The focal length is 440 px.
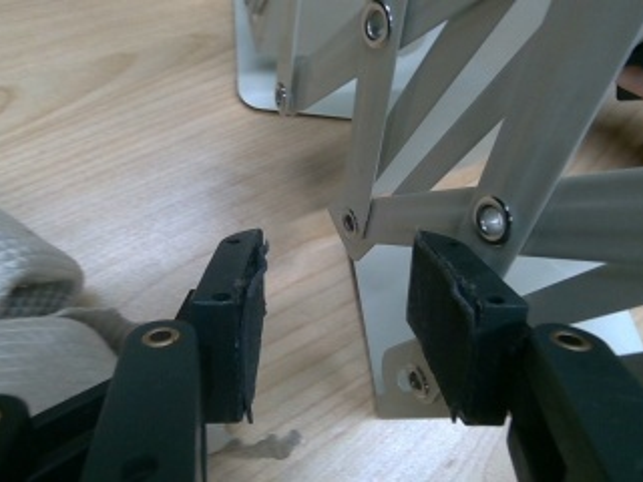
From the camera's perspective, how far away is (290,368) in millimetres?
157

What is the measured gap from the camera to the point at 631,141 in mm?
266

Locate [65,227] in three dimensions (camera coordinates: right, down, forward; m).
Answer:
(-0.092, -0.005, 0.150)

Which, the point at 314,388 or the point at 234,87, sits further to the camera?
the point at 234,87

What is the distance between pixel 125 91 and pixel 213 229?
0.072 metres

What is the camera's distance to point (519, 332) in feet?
0.240

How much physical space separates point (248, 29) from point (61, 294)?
15.1 cm

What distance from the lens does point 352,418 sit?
15.7cm

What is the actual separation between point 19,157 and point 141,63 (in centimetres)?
6.5

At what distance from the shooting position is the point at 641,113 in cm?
28.0

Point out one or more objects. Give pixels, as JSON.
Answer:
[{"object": "riveted bars", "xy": [433, 213]}]

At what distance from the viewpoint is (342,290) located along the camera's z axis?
175mm

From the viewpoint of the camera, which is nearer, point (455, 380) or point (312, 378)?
point (455, 380)

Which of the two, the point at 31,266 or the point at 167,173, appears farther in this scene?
the point at 167,173

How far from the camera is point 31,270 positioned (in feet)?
0.348

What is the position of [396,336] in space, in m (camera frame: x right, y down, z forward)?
(0.029, 0.038, 0.174)

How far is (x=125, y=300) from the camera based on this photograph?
148 millimetres

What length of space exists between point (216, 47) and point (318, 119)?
0.059 meters
